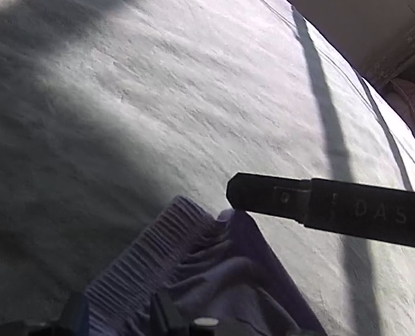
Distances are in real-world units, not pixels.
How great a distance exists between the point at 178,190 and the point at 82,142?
0.222 ft

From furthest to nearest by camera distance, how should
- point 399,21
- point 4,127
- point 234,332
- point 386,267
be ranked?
point 399,21, point 386,267, point 4,127, point 234,332

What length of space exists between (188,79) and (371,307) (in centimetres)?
26.7

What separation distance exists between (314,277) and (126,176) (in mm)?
175

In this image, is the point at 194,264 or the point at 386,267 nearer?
the point at 194,264

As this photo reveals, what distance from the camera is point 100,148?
242 mm

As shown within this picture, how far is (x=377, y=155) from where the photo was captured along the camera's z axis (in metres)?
0.811

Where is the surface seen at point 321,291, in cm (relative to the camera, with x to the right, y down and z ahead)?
(9.0, 9.2, 32.5)

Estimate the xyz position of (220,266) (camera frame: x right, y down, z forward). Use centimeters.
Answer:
(0.7, 5.0, 22.3)

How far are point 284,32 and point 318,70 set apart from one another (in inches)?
4.48

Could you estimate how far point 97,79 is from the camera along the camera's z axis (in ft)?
0.955

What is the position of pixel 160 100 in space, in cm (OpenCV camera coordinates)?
(-3.4, -5.1, 33.2)

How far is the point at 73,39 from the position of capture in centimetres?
30.5

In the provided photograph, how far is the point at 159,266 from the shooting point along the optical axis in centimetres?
20.5

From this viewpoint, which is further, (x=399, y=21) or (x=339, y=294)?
(x=399, y=21)

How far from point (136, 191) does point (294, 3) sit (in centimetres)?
239.1

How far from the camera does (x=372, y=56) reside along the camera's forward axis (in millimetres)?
2352

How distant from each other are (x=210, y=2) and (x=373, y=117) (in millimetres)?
608

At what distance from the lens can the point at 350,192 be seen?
170mm

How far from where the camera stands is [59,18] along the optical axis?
30.9 centimetres

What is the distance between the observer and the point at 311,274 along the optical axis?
0.329m

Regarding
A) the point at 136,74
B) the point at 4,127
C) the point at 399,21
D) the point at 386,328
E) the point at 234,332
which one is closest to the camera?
the point at 234,332
